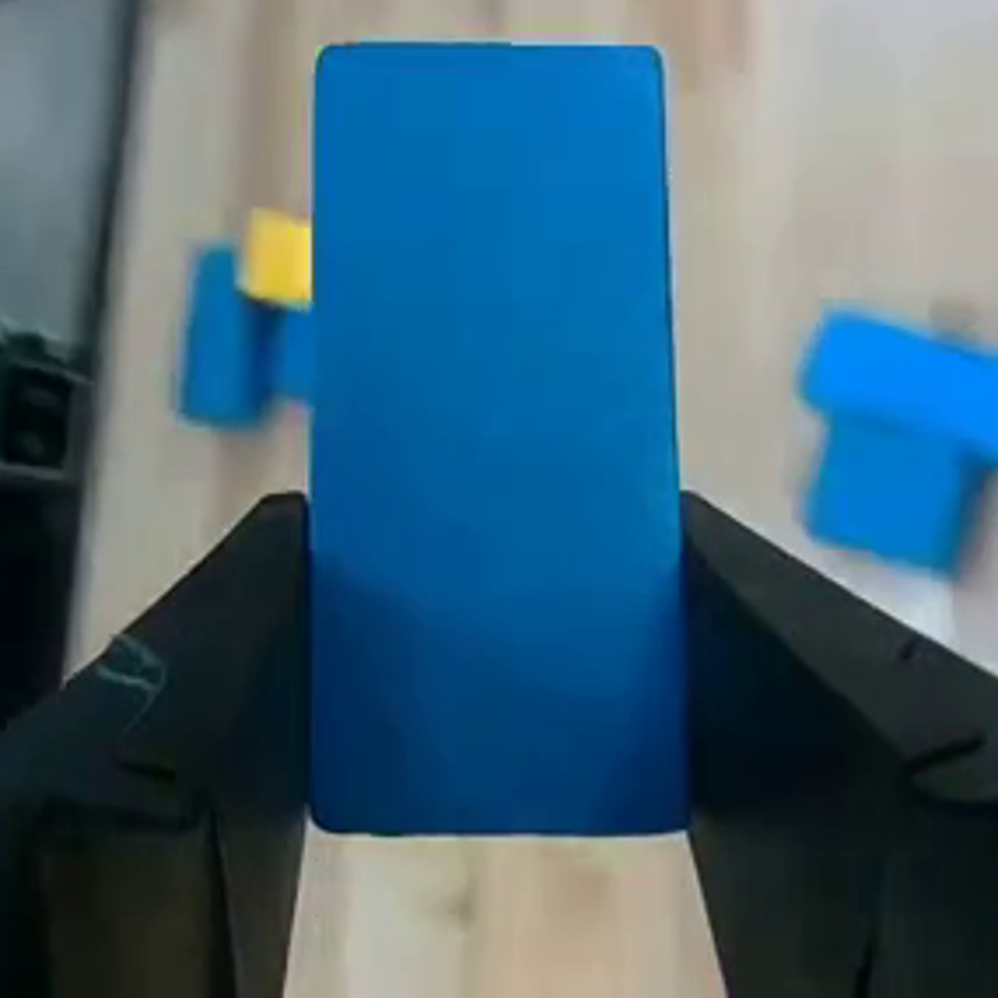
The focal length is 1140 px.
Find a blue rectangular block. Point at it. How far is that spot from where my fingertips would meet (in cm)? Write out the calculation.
Where the fingertips would meet: pixel (506, 557), depth ≈ 10.9 cm
Blue rectangular block: pixel (894, 502), depth ≈ 26.0 cm
Forward = object depth − fingertip depth = 26.0 − 10.9 = 15.1 cm
Right of the fingertips ≈ 10.4 cm
Down from the fingertips ≈ 1.3 cm
Total distance = √(forward² + right² + down²) = √(15.1² + 10.4² + 1.3²) = 18.4 cm
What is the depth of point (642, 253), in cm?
9.2
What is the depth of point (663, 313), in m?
0.09
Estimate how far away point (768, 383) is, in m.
0.31
